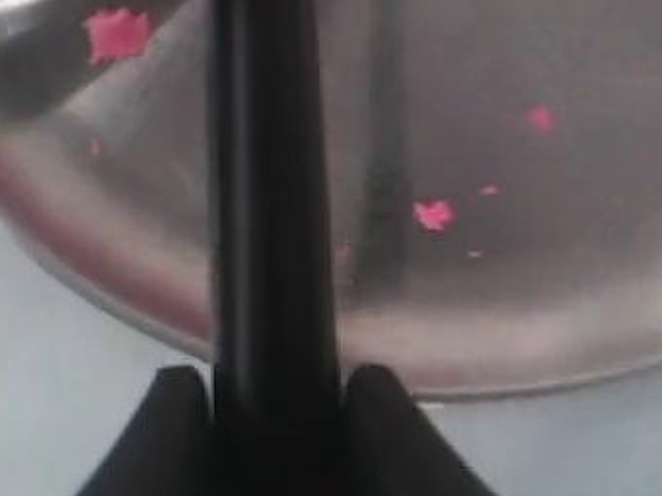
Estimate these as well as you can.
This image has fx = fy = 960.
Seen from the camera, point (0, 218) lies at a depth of 8.0 in.
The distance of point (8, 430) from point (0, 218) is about 1.9 in.
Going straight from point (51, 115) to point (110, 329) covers 2.0 in.
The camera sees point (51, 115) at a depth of 8.3 in.
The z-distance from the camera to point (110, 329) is 8.3 in.
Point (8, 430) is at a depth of 8.4 in.
